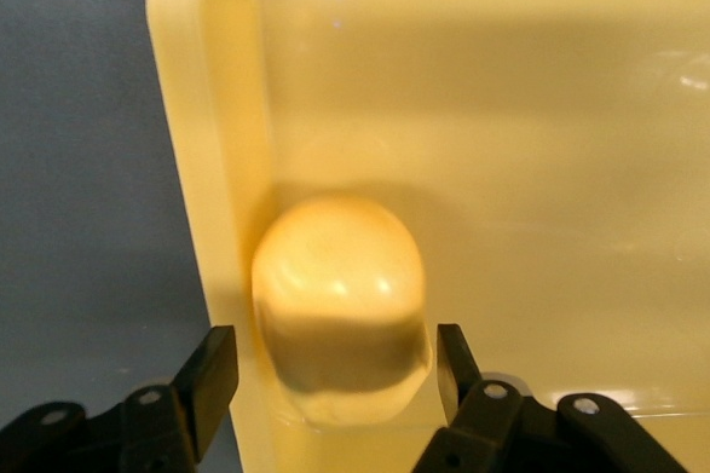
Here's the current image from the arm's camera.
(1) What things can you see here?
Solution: A shiny rounded object, a yellow tray, black gripper fingers, a grey surface
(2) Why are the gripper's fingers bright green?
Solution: They aren't green; the gripper's fingers are black.
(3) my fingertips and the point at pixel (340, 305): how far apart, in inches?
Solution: 1.4
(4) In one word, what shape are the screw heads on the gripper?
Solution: Round
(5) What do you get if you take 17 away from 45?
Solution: 28
